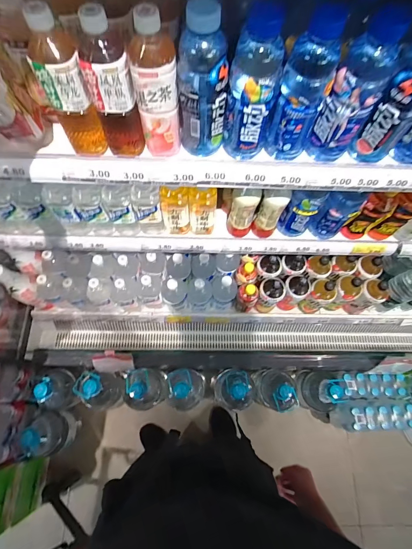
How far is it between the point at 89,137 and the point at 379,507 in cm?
173.4

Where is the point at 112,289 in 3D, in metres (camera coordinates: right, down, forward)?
(-0.316, 0.052, 1.020)

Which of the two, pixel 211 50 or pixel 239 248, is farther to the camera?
pixel 239 248

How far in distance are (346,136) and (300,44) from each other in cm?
15.2

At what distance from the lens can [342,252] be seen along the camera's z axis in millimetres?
851

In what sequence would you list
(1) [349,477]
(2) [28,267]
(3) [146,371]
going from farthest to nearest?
(1) [349,477]
(3) [146,371]
(2) [28,267]

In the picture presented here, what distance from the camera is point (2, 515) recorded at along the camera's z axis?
104.6 cm

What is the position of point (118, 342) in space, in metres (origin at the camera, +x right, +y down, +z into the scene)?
(-0.353, 0.273, 1.208)

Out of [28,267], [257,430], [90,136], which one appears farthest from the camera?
[257,430]

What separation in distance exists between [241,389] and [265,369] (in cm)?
23.8

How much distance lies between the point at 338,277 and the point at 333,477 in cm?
98.4

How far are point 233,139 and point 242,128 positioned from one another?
0.04 m

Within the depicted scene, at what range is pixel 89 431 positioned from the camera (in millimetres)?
1410

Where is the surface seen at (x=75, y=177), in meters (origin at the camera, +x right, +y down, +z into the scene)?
(-0.232, -0.173, 0.537)

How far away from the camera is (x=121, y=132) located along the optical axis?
1.589 ft

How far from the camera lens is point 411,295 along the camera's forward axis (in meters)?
1.00

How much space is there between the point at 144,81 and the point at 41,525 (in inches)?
70.02

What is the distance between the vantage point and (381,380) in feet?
4.24

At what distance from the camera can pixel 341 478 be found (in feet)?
4.48

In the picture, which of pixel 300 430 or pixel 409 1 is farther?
pixel 300 430

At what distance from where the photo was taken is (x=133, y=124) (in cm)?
47.2

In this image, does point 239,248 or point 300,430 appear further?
point 300,430

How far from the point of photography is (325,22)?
0.35 m
